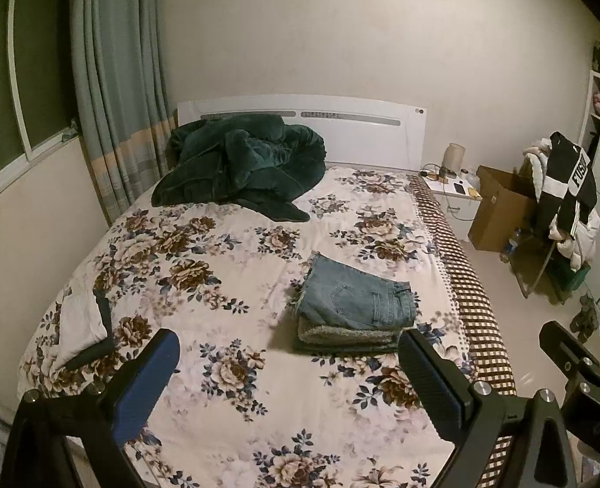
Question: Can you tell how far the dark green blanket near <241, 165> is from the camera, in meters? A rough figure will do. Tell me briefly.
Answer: 1.2 meters from the camera.

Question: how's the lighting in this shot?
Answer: dim, indoor lighting

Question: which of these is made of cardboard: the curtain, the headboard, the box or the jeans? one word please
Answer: box

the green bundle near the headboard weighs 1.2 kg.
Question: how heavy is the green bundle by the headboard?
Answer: it weighs 1.2 kg.

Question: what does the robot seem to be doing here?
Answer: it seems to be folding or stacking clothes on a bed.

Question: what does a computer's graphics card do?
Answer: it handles the work of drawing images and video for the screen.

